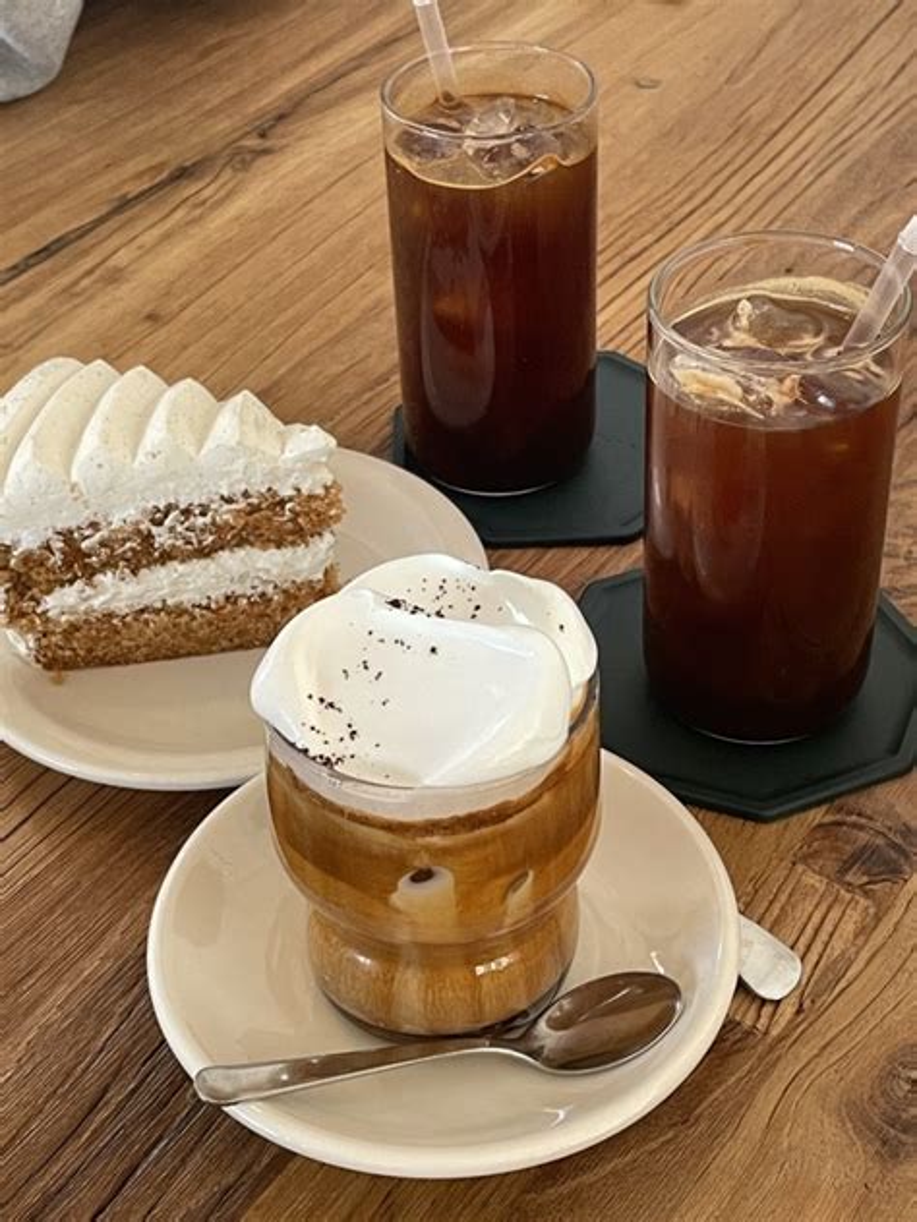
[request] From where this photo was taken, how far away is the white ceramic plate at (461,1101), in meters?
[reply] 0.65 meters
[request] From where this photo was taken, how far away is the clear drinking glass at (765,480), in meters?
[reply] 0.72 meters
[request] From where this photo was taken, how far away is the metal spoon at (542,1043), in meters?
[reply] 0.66 meters
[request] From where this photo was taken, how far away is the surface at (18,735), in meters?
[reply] 0.77 meters
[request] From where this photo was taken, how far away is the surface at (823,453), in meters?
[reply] 0.71 meters
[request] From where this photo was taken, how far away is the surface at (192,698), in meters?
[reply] 0.81 meters
